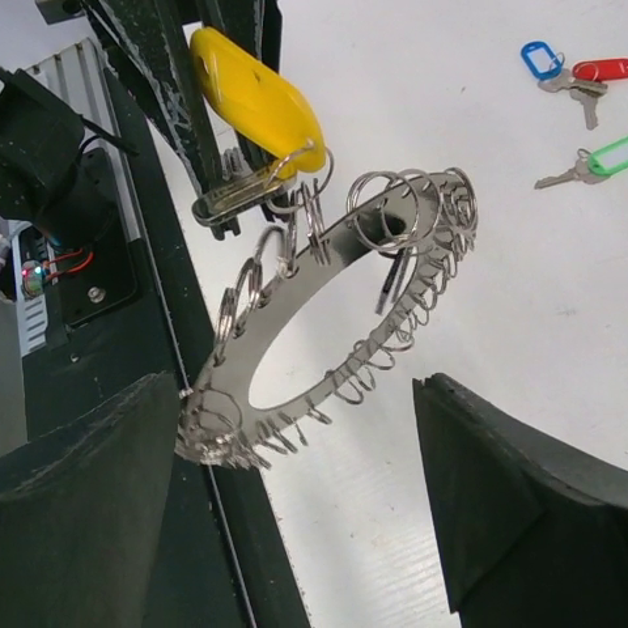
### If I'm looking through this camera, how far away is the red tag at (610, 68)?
445 millimeters

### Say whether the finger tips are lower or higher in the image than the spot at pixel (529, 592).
higher

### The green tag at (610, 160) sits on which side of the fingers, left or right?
right

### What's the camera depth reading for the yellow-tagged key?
132 millimeters

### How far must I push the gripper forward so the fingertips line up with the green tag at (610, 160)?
267 millimeters

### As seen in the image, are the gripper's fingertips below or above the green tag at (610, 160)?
below

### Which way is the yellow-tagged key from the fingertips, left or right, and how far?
left: 9 millimeters

